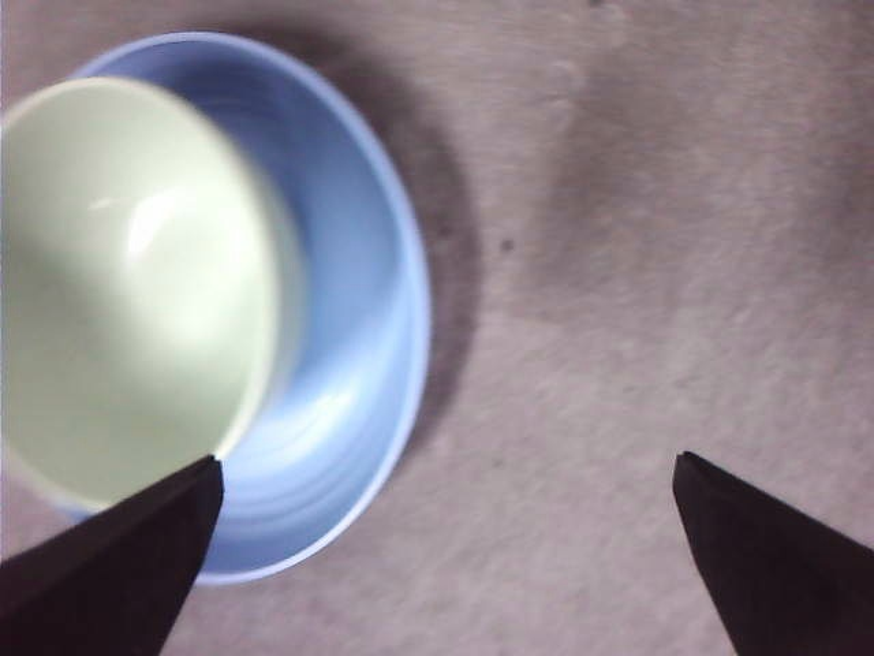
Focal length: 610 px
Tell me the sideways distance I'd have to cover to line up with the blue plate @ (317, 461). (Unit: inches) Return JSON. Use signs: + is right.
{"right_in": -2.0}
The blue plate @ (317, 461): still ahead of the fingertips after they advance 3 inches in the direction they face? Return JSON.
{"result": true}
